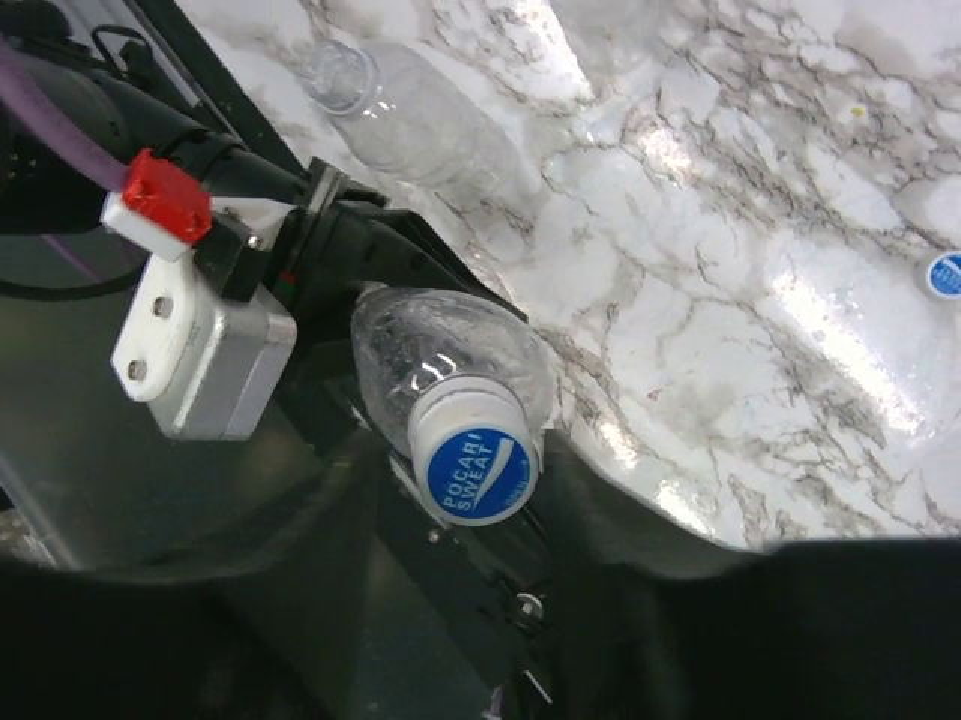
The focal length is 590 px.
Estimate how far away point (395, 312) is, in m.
0.189
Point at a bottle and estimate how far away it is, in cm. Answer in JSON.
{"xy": [452, 371], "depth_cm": 16.3}
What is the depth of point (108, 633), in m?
0.040
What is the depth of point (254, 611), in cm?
5.6
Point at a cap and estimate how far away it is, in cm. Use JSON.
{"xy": [472, 443], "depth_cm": 13.6}
